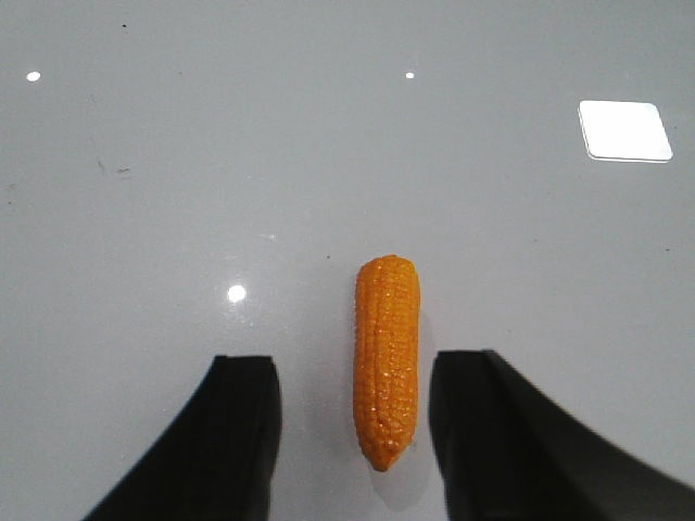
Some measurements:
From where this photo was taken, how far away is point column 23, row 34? Approximately 583 mm
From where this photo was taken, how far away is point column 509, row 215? Approximately 432 mm
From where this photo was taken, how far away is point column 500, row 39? Approximately 568 mm
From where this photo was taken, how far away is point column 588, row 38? Approximately 568 mm
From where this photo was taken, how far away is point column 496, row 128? Approximately 490 mm
